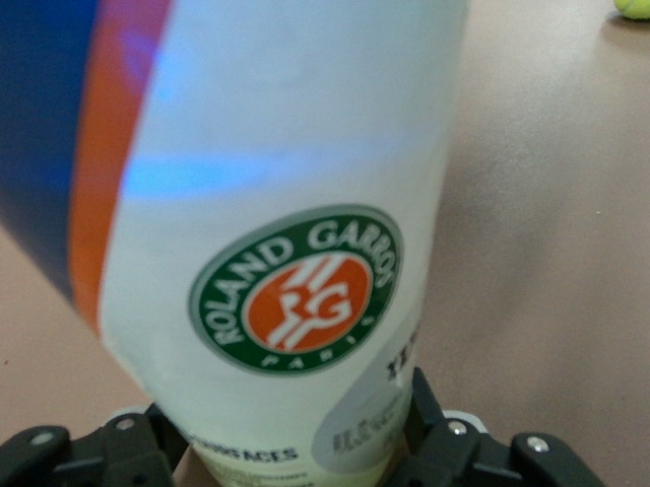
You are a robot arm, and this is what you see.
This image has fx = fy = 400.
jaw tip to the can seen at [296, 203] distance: 127 mm
